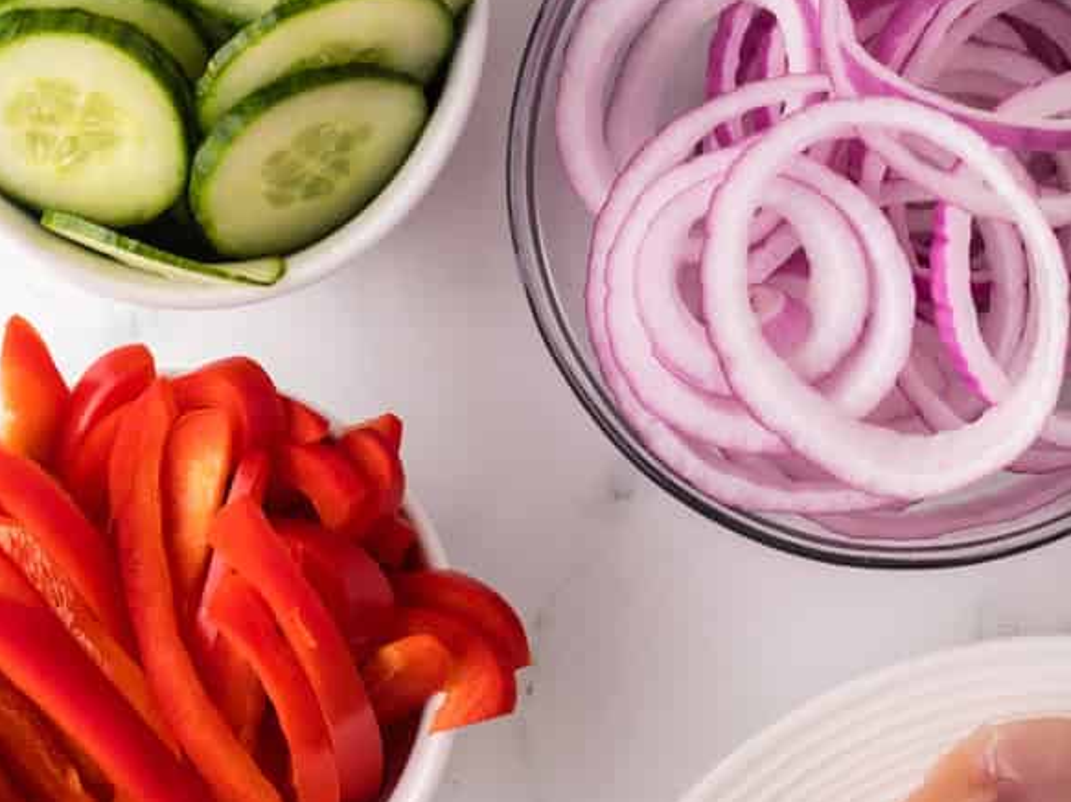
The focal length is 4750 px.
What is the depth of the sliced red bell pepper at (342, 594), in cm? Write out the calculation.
Edges: (280, 523), (370, 647)
True span ≈ 3.0 cm
Span in pixels = √((370 − 280)² + (647 − 523)²) = 153 px
Depth = focal length × true span / span in pixels = 4750 × 3.0 / 153 = 93.1 cm
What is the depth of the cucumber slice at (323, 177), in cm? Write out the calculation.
Edges: (191, 219), (427, 100)
True span ≈ 5.1 cm
Span in pixels = √((427 − 191)² + (219 − 100)²) = 264 px
Depth = focal length × true span / span in pixels = 4750 × 5.1 / 264 = 91.8 cm
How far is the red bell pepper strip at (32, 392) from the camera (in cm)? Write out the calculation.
Edges: (29, 322), (29, 460)
True span ≈ 2.7 cm
Span in pixels = 460 − 322 = 138 px
Depth = focal length × true span / span in pixels = 4750 × 2.7 / 138 = 92.9 cm
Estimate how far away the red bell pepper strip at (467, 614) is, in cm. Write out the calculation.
Edges: (404, 581), (530, 651)
True span ≈ 2.8 cm
Span in pixels = √((530 − 404)² + (651 − 581)²) = 144 px
Depth = focal length × true span / span in pixels = 4750 × 2.8 / 144 = 92.4 cm
